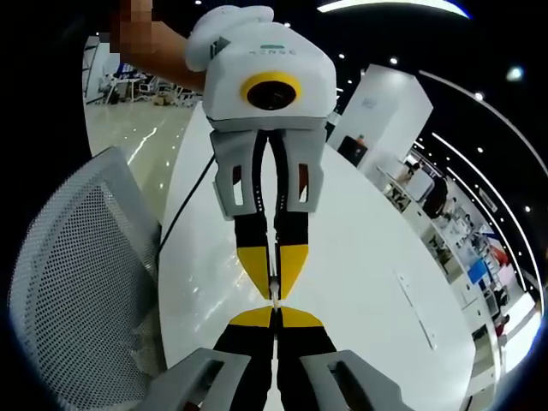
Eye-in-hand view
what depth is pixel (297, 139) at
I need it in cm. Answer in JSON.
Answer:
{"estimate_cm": 12.4}
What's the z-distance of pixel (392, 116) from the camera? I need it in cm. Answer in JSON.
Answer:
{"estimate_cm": 208.6}
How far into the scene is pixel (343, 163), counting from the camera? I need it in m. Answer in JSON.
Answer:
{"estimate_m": 1.181}
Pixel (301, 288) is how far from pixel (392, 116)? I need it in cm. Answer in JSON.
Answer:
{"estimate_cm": 310.8}
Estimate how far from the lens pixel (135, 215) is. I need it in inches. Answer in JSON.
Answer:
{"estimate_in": 9.2}
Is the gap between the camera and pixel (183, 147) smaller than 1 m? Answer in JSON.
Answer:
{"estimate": true}
